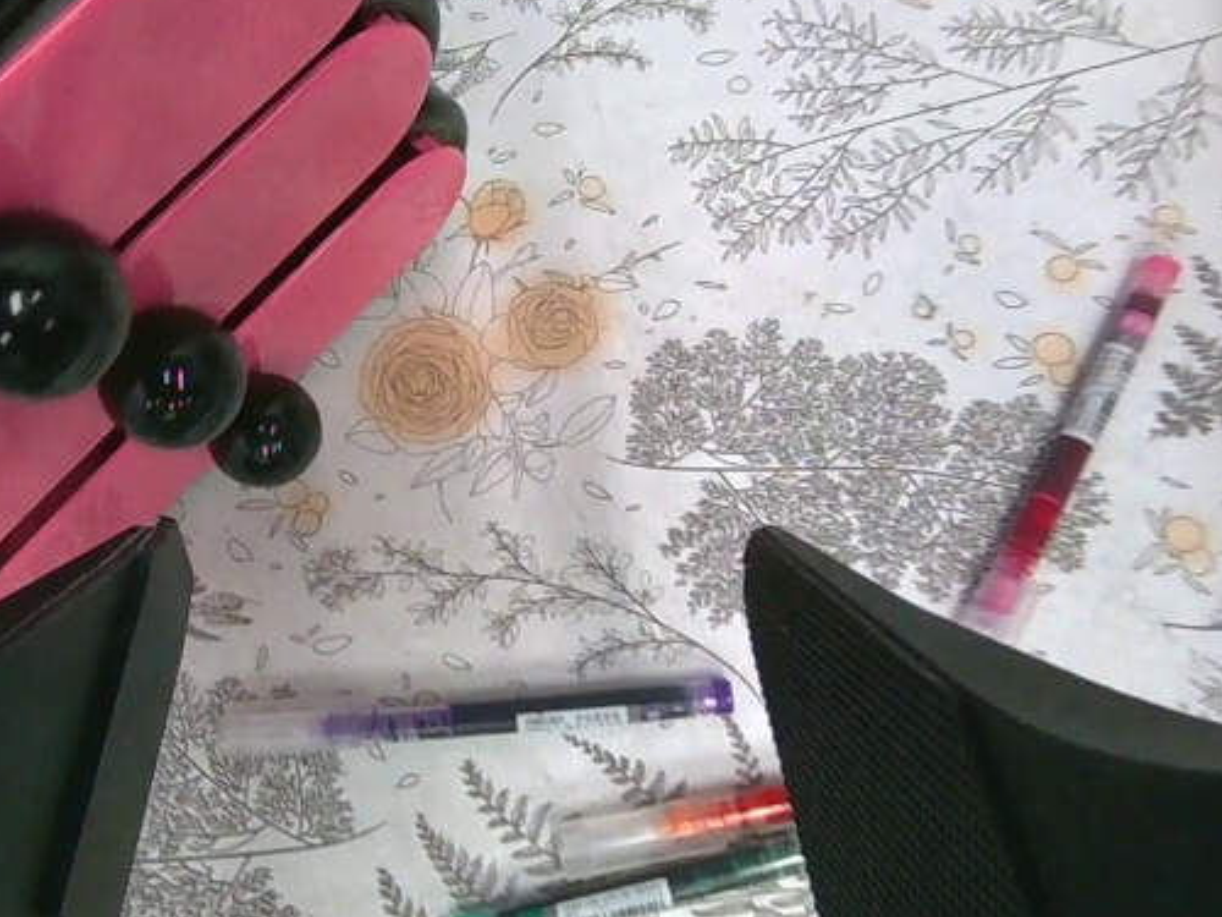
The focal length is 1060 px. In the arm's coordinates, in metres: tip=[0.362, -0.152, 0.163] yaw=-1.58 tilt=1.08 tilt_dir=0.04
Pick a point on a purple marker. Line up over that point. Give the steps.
Purple marker: pixel (265, 734)
Where the gripper would land: (515, 577)
Offset right in the image ≈ -0.069 m
Offset up in the image ≈ -0.043 m
Image right, in the arm's axes = (cos(yaw), sin(yaw)) = (cos(-1.58), sin(-1.58)) = (-0.009, -1.000)
Image up, in the arm's axes = (-sin(yaw), cos(yaw)) = (1.000, -0.009)
Move = offset right × image right + offset up × image up = -0.069 × (-0.009, -1.000) + (-0.043) × (1.000, -0.009) = (-0.042, 0.069) m
Target = tip + move = (0.362, -0.152) + (-0.042, 0.069) = (0.320, -0.083) m
Distance to move = √((-0.042)² + 0.069²) = 0.081 m
Lined up already (within 0.02 m)? 0.081 ≥ 0.02, so no
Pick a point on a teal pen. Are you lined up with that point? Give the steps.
Teal pen: pixel (631, 896)
Where the gripper would land: (515, 577)
Offset right in the image ≈ 0.031 m
Offset up in the image ≈ -0.083 m
Image right, in the arm's axes = (cos(yaw), sin(yaw)) = (cos(-1.58), sin(-1.58)) = (-0.009, -1.000)
Image up, in the arm's axes = (-sin(yaw), cos(yaw)) = (1.000, -0.009)
Move = offset right × image right + offset up × image up = 0.031 × (-0.009, -1.000) + (-0.083) × (1.000, -0.009) = (-0.083, -0.030) m
Target = tip + move = (0.362, -0.152) + (-0.083, -0.030) = (0.279, -0.182) m
Distance to move = √((-0.083)² + (-0.030)²) = 0.088 m
Lined up (within 0.02 m)? 0.088 ≥ 0.02, so no
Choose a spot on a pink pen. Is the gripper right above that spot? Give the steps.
Pink pen: pixel (998, 602)
Where the gripper would land: (515, 577)
Offset right in the image ≈ 0.129 m
Offset up in the image ≈ -0.008 m
Image right, in the arm's axes = (cos(yaw), sin(yaw)) = (cos(-1.58), sin(-1.58)) = (-0.009, -1.000)
Image up, in the arm's axes = (-sin(yaw), cos(yaw)) = (1.000, -0.009)
Move = offset right × image right + offset up × image up = 0.129 × (-0.009, -1.000) + (-0.008) × (1.000, -0.009) = (-0.009, -0.129) m
Target = tip + move = (0.362, -0.152) + (-0.009, -0.129) = (0.353, -0.281) m
Distance to move = √((-0.009)² + (-0.129)²) = 0.129 m
Lined up (within 0.02 m)? 0.129 ≥ 0.02, so no
